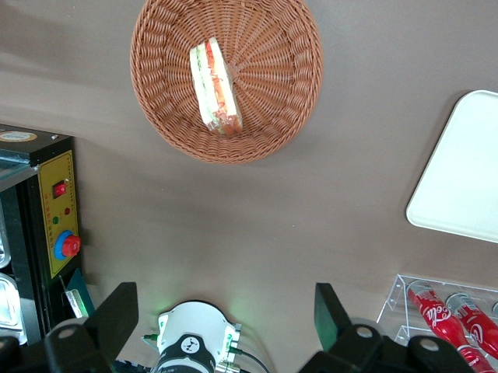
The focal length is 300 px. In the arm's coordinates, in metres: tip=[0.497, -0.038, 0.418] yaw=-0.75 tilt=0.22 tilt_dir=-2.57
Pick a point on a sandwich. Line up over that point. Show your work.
Sandwich: pixel (216, 86)
Spot straight below the gripper: (255, 137)
Gap right in the image ≈ -0.051 m
Gap up in the image ≈ 0.088 m
Image right, in the arm's axes = (cos(yaw), sin(yaw)) = (cos(-0.75), sin(-0.75)) = (0.732, -0.682)
Image up, in the arm's axes = (-sin(yaw), cos(yaw)) = (0.682, 0.732)
Move = gap right × image right + gap up × image up = -0.051 × (0.732, -0.682) + 0.088 × (0.682, 0.732) = (0.023, 0.099) m
Target = tip + move = (0.497, -0.038) + (0.023, 0.099) = (0.520, 0.061) m
Length of the move = √(0.023² + 0.099²) = 0.102 m
Already lined up (within 0.02 m)? 0.102 ≥ 0.02, so no
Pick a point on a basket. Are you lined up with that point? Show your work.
Basket: pixel (273, 70)
Spot straight below the gripper: (255, 137)
Gap right in the image ≈ 0.031 m
Gap up in the image ≈ 0.109 m
Image right, in the arm's axes = (cos(yaw), sin(yaw)) = (cos(-0.75), sin(-0.75)) = (0.732, -0.682)
Image up, in the arm's axes = (-sin(yaw), cos(yaw)) = (0.682, 0.732)
Move = gap right × image right + gap up × image up = 0.031 × (0.732, -0.682) + 0.109 × (0.682, 0.732) = (0.097, 0.059) m
Target = tip + move = (0.497, -0.038) + (0.097, 0.059) = (0.594, 0.021) m
Length of the move = √(0.097² + 0.059²) = 0.114 m
Lined up (within 0.02 m)? 0.114 ≥ 0.02, so no
